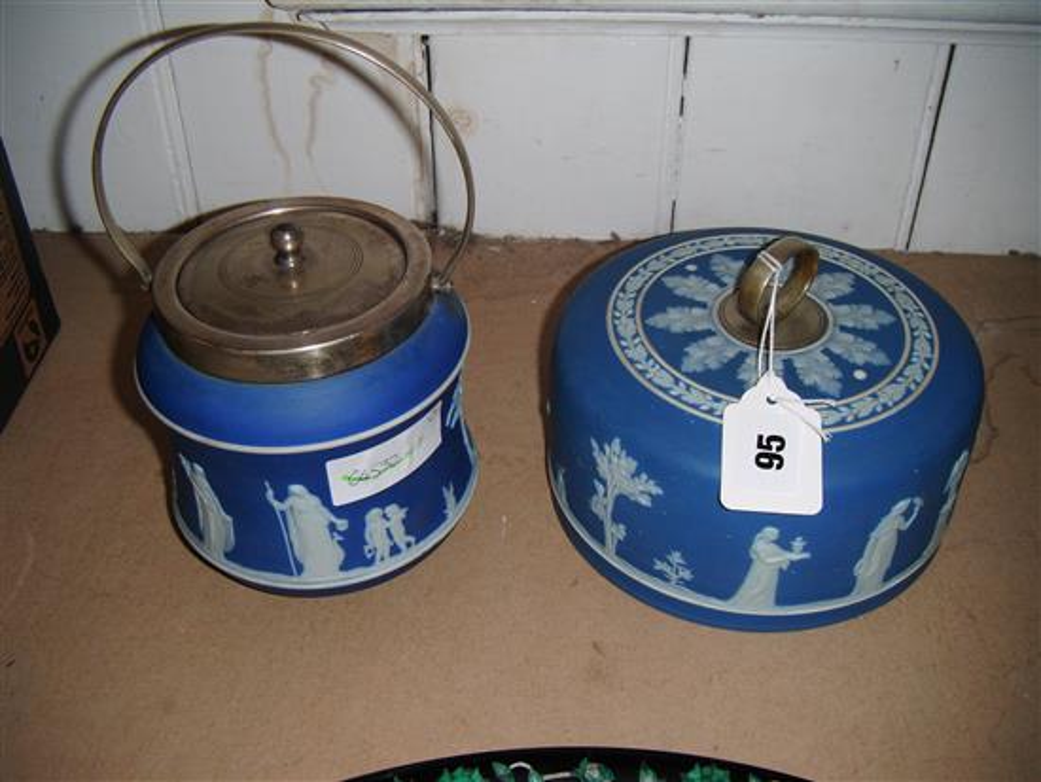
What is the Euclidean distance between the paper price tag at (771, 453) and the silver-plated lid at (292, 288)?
Roughly 20.0 centimeters
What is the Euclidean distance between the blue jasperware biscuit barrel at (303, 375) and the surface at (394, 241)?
Roughly 8.4 centimeters
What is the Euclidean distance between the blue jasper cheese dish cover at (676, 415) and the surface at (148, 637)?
Roughly 24.5 centimeters
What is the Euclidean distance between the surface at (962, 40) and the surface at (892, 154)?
Roughly 7.4 centimeters
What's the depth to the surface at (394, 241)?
Roughly 70.3 centimeters
